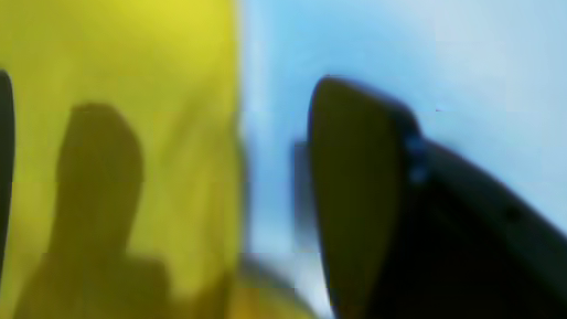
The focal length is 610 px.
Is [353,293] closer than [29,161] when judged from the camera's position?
Yes

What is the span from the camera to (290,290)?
0.168m

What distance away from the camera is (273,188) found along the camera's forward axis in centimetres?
16.5

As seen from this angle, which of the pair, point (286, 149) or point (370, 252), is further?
point (286, 149)

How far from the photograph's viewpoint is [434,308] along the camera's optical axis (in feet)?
0.284

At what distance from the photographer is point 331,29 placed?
16.0 centimetres

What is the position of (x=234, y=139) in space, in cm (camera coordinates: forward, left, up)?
(16.2, 1.4, 0.5)

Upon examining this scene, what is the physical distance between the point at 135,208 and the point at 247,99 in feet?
0.138

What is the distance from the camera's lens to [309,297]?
169mm

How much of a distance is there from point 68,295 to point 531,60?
13.4cm

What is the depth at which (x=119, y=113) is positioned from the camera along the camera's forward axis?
15.9cm

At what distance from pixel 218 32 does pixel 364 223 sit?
0.082 meters

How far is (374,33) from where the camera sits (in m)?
0.161

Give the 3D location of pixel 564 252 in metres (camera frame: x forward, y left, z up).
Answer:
(0.075, -0.030, -0.010)

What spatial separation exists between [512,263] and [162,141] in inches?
4.13

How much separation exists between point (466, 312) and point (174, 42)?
0.344 ft

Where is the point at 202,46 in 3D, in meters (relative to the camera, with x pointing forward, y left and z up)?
(0.159, 0.022, 0.030)

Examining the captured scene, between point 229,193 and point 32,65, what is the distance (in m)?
0.065

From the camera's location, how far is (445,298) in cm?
8.5

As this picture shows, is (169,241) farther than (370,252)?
Yes

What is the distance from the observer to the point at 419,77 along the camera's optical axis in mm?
163
